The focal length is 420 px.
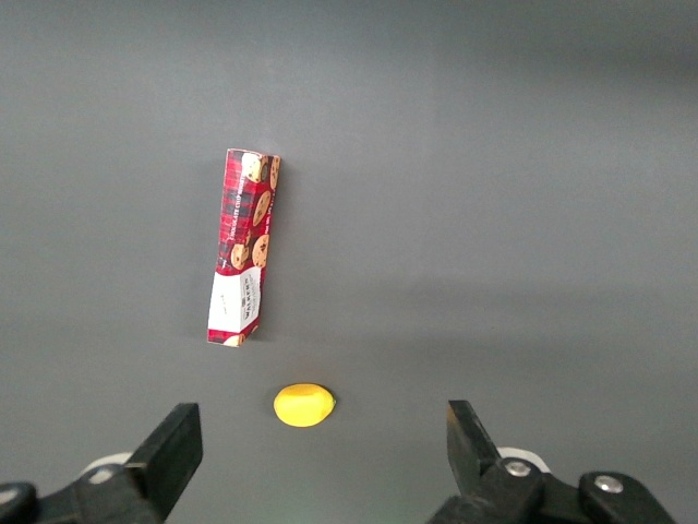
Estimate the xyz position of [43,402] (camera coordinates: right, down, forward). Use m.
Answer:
(-0.443, 0.193, 0.603)

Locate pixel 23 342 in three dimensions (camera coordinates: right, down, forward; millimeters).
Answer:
(-456, 103, 584)

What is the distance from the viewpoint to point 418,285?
58.0 centimetres

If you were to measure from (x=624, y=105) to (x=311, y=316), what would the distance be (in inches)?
19.42

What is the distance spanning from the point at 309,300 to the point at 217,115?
267 millimetres

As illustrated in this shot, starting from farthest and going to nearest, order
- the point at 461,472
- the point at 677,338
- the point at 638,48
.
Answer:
the point at 677,338 → the point at 638,48 → the point at 461,472

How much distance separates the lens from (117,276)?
57.0 cm

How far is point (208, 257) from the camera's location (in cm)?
56.5

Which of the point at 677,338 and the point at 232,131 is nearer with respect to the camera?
the point at 232,131

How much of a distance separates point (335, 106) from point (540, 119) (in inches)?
10.36

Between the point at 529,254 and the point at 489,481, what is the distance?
20.85 inches

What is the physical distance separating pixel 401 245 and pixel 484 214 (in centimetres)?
11.7

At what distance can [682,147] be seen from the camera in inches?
21.73

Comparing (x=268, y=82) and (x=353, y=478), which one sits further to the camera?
(x=353, y=478)

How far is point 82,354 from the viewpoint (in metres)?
0.589

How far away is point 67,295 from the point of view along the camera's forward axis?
57.3 cm

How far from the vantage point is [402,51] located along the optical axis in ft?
1.708

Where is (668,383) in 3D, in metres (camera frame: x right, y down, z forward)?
(0.462, 0.170, 0.615)

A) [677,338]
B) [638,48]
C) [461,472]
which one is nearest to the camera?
[461,472]

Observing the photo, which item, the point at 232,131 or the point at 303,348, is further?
the point at 303,348

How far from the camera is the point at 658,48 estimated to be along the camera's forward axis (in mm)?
526

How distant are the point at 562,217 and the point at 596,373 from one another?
0.236 meters

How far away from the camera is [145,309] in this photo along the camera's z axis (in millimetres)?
579
